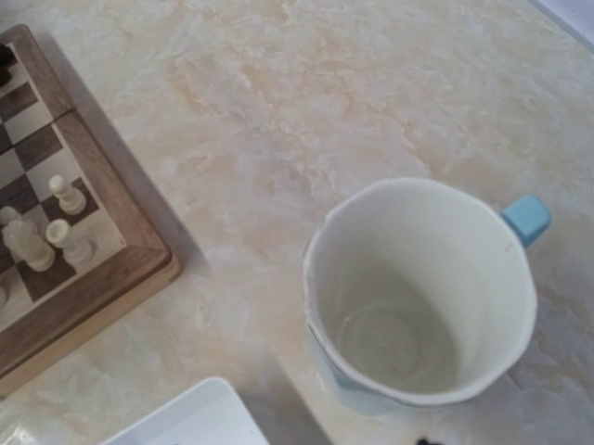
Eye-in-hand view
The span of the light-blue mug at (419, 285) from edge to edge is 81mm.
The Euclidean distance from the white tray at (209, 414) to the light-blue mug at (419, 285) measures 130mm.
